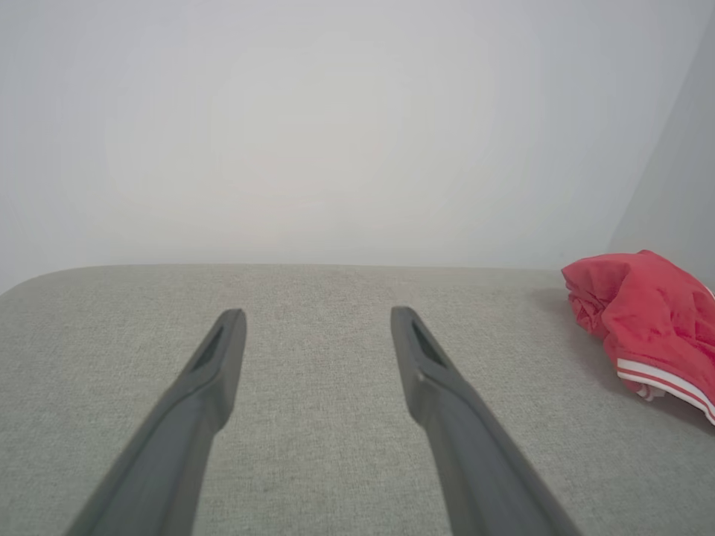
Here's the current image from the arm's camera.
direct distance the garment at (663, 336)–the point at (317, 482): 0.300 m
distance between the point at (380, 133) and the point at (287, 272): 0.295 m
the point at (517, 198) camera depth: 0.712 m
